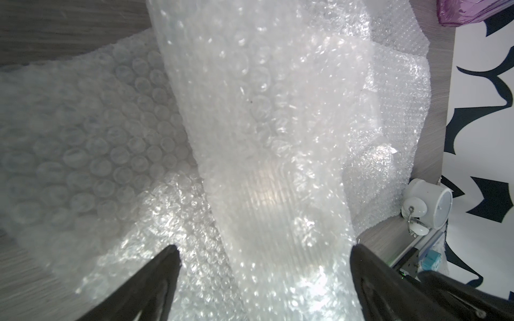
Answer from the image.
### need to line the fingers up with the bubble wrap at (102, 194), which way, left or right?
Looks like left.

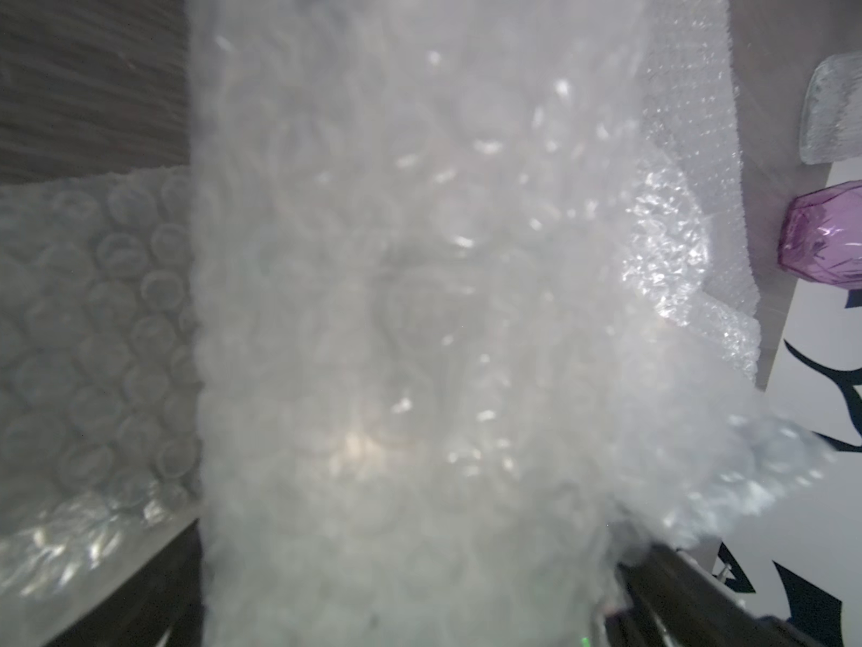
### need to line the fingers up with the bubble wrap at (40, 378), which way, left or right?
Looks like left.

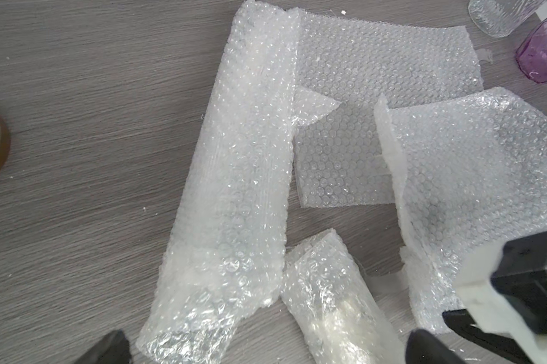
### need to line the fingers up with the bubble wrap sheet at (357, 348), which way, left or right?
Looks like right.

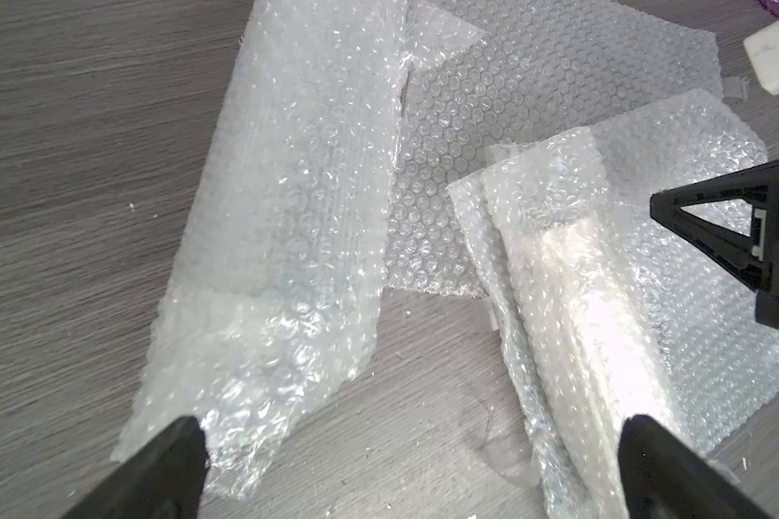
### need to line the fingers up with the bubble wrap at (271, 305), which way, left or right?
Looks like left.

